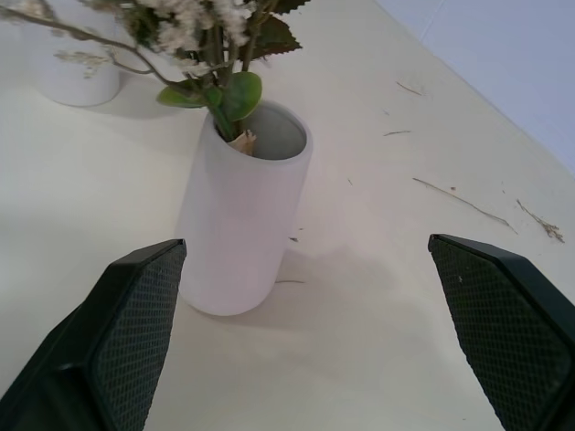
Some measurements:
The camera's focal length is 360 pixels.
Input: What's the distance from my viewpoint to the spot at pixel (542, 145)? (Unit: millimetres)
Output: 562 mm
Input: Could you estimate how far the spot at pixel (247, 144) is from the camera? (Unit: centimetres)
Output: 18.8 cm
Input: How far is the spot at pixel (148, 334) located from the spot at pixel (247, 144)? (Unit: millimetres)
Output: 130 mm
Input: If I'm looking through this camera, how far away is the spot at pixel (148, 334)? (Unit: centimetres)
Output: 7.4 cm
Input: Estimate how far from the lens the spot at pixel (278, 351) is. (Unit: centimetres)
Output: 23.9 cm
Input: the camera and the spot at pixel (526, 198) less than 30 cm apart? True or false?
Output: False
